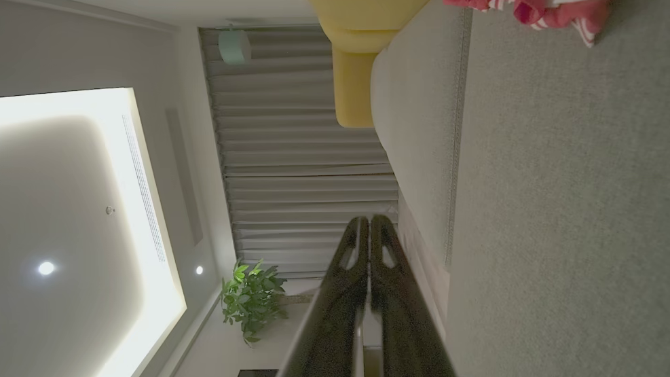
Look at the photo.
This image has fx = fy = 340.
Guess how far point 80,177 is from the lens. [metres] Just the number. 2.26
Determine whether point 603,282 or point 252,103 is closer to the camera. point 603,282
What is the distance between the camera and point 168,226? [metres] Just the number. 3.37
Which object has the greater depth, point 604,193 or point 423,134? point 423,134
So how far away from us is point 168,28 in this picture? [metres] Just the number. 3.36
